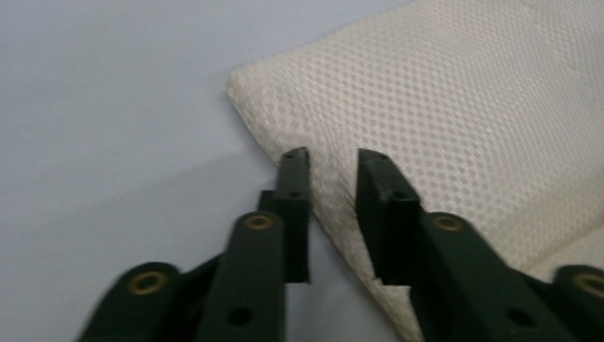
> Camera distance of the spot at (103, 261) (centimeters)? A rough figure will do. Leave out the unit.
12
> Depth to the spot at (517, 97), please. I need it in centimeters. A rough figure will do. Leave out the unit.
20
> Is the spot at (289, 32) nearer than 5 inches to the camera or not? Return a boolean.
false
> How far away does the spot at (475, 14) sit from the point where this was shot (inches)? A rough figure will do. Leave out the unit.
8
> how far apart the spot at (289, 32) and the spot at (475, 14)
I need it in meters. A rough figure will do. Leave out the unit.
0.13
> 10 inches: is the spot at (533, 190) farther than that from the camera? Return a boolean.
false
